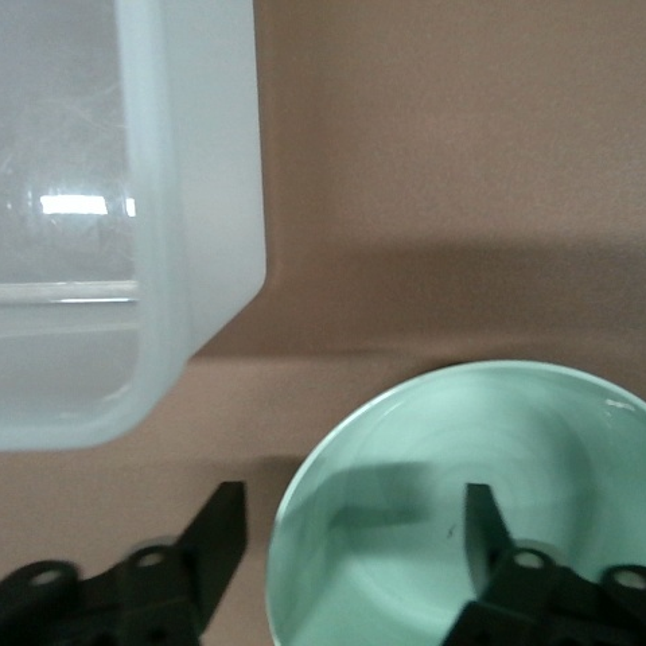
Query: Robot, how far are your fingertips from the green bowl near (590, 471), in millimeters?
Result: about 80 millimeters
